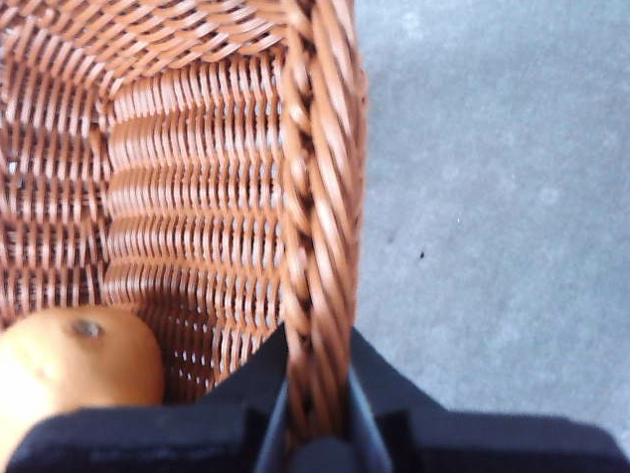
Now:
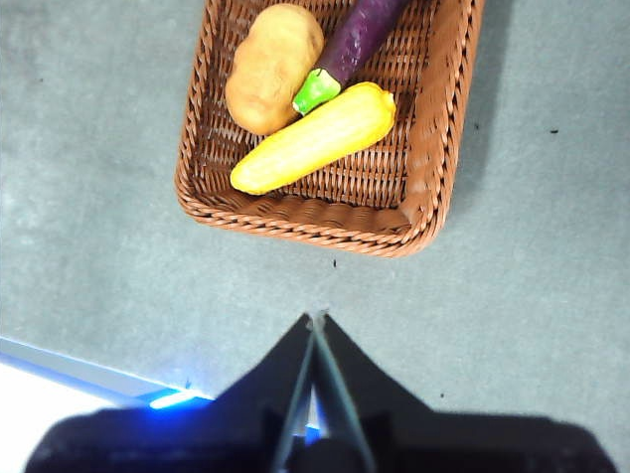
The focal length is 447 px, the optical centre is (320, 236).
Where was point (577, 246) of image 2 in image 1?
out of view
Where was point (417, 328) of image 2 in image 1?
out of view
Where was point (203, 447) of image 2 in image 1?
on the gripper
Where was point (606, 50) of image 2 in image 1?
out of view
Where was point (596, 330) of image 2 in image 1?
out of view
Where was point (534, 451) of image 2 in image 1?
on the gripper
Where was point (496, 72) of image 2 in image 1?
out of view
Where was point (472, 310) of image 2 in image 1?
out of view
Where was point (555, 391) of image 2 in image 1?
out of view
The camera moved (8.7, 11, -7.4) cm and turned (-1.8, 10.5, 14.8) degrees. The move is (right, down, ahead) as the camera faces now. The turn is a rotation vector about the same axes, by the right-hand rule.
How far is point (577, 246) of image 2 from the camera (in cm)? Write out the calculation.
In image 1: out of view, so can't triangulate
Depth by eye ≈ 31.4 cm
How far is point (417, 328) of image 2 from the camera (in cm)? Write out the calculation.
In image 1: out of view, so can't triangulate
Depth by eye ≈ 33.9 cm
